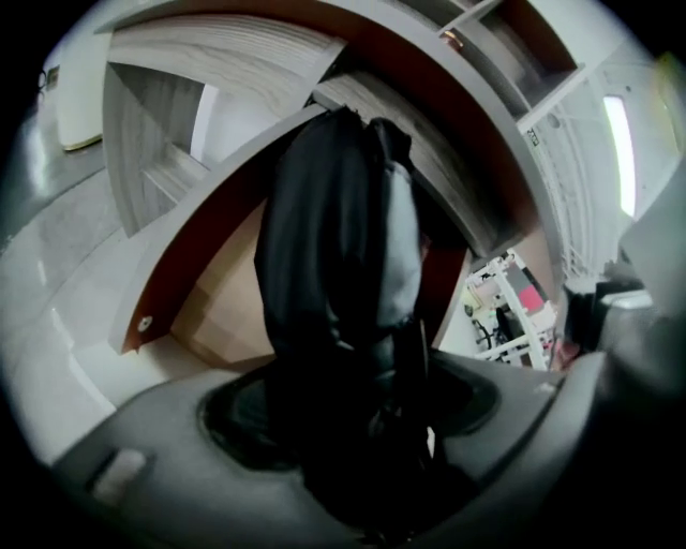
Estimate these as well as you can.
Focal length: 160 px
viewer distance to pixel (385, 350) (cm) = 8
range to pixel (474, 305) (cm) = 270
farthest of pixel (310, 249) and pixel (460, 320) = pixel (460, 320)
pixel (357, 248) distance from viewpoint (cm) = 8
